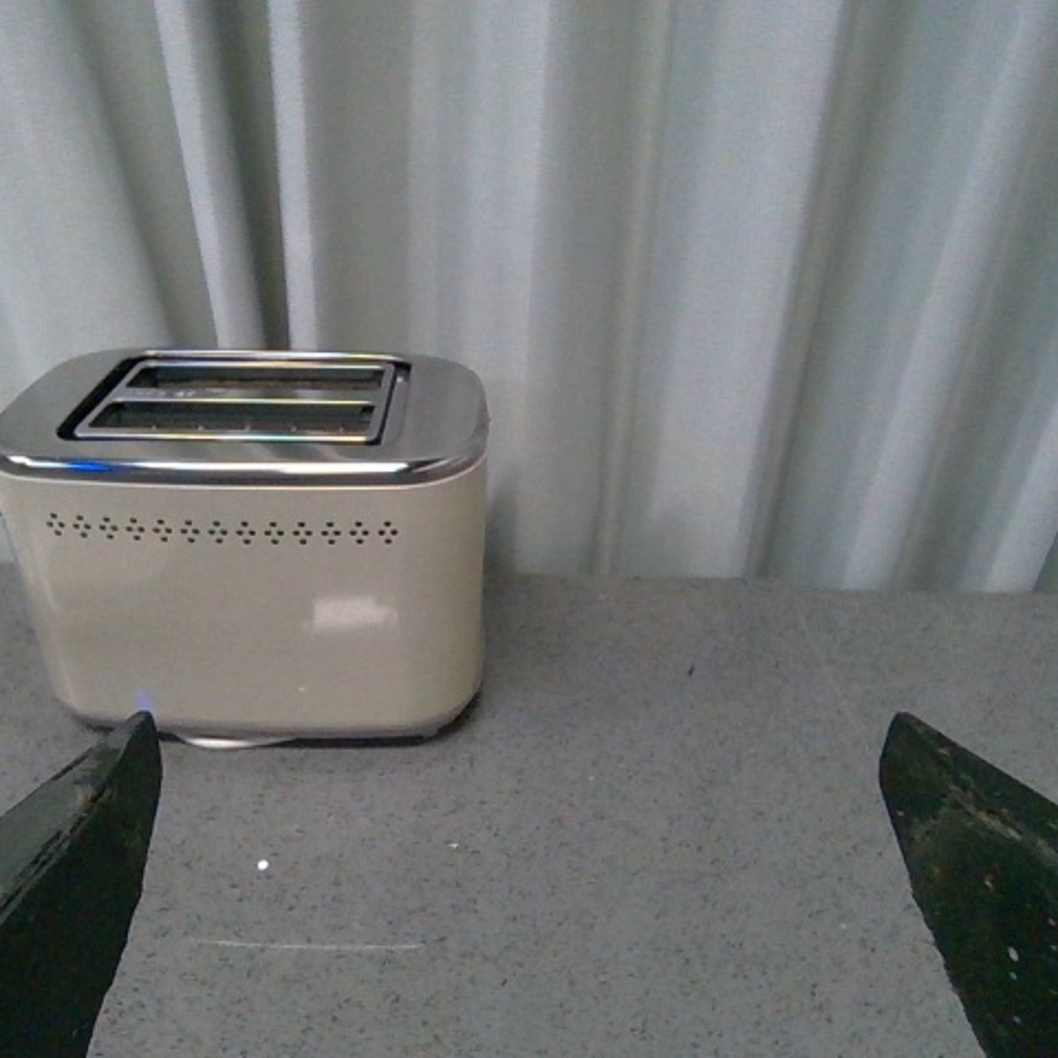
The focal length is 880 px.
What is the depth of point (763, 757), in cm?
49.0
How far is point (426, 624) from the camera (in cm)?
45.1
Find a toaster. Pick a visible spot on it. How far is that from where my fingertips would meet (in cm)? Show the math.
Where the fingertips would meet: pixel (499, 736), depth ≈ 10.0 cm
Toaster: pixel (245, 530), depth ≈ 41.6 cm
Ahead = object depth − fingertip depth = 41.6 − 10.0 = 31.6 cm
Right of the fingertips ≈ -9.5 cm
Down from the fingertips ≈ -2.7 cm
Straight-line distance = √(ahead² + right² + down²) = √(31.6² + (-9.5)² + (-2.7)²) = 33.1 cm
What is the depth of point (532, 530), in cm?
65.2
